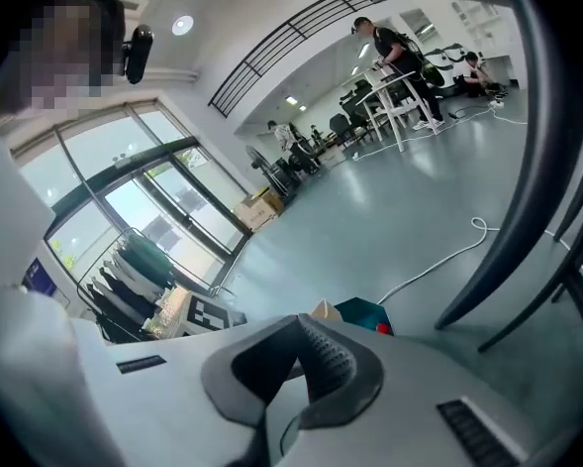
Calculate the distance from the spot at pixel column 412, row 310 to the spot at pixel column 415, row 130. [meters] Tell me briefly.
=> I get 2.39m.
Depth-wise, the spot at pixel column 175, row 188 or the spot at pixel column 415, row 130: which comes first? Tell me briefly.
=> The closer one is the spot at pixel column 415, row 130.
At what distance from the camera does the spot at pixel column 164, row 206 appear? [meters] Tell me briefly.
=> It's about 2.01m away.
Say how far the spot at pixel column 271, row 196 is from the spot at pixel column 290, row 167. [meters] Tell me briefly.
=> Around 1.48m.
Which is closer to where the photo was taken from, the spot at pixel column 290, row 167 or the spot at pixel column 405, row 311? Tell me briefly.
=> The spot at pixel column 405, row 311.
